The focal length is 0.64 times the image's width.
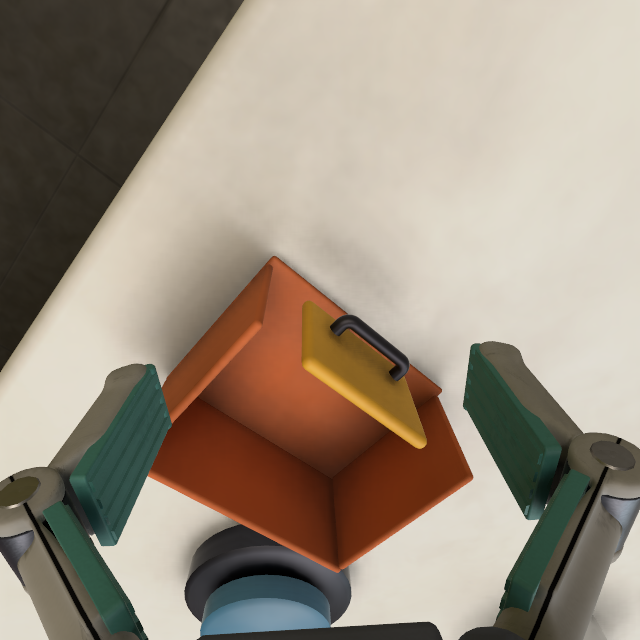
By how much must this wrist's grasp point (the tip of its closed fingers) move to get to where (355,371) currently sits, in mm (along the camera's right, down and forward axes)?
(15, 0, 30)

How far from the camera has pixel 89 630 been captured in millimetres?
65

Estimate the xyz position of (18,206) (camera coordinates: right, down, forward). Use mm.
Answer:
(-655, -247, 913)

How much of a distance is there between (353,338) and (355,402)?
0.042 metres

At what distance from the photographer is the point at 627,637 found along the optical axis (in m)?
0.402

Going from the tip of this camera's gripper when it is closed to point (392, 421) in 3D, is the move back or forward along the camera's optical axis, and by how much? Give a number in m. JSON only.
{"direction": "forward", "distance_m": 0.025}

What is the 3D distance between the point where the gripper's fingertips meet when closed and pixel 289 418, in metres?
0.129

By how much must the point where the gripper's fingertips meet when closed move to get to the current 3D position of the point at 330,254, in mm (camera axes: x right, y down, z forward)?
(7, -53, 77)

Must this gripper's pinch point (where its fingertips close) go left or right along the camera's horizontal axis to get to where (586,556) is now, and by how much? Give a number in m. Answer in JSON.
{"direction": "right", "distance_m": 0.049}

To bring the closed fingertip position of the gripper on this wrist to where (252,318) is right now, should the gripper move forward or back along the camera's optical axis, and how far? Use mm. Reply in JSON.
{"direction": "forward", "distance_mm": 25}

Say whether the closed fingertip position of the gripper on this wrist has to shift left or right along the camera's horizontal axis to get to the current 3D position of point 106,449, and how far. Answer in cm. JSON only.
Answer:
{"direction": "left", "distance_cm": 4.9}

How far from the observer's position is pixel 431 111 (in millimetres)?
183

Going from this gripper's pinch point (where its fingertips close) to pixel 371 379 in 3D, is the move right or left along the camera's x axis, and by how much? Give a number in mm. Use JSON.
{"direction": "right", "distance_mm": 22}

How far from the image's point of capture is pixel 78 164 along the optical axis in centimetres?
87.7

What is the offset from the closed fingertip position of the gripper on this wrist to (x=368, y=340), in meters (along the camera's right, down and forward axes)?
(0.022, -0.012, 0.043)

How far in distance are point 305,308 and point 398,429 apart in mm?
63

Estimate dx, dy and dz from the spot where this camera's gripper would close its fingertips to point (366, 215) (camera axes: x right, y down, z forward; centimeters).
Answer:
(2.4, -7.1, 6.9)

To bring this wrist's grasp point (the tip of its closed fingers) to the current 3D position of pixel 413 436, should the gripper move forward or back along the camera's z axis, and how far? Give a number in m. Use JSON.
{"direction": "forward", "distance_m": 0.029}

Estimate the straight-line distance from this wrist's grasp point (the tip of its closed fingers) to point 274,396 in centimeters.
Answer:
11.9

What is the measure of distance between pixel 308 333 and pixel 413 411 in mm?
58
